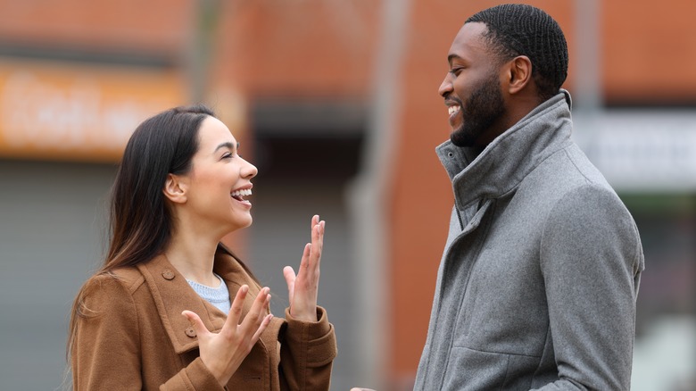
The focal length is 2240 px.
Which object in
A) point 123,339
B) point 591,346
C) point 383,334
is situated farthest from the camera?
point 383,334

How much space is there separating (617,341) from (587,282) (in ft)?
0.49

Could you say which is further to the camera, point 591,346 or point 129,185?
point 129,185

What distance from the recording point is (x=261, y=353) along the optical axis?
652 centimetres

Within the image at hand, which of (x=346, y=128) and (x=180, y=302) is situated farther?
(x=346, y=128)

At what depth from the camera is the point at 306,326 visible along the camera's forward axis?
22.2 ft

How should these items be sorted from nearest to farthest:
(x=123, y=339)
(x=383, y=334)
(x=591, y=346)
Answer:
(x=591, y=346)
(x=123, y=339)
(x=383, y=334)

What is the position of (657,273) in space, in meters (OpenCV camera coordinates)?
(4.08, 1.03, 29.50)

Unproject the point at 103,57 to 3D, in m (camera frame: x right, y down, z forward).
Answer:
(-3.13, -1.77, 28.67)

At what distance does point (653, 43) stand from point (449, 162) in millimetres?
23559

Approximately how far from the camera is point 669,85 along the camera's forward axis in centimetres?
2928

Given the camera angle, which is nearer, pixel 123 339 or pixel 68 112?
pixel 123 339

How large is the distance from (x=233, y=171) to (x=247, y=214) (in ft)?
0.51

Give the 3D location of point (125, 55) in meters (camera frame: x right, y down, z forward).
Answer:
(-2.87, -1.80, 28.89)

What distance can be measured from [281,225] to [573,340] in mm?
27411

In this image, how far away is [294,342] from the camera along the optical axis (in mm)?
6793

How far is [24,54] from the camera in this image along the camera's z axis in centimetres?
2786

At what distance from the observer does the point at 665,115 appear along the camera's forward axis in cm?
2959

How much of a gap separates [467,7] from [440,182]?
2.51 metres

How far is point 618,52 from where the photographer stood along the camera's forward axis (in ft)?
96.0

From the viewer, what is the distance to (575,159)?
5.48 metres

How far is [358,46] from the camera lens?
30141 mm

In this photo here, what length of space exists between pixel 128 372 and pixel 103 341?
0.11 meters
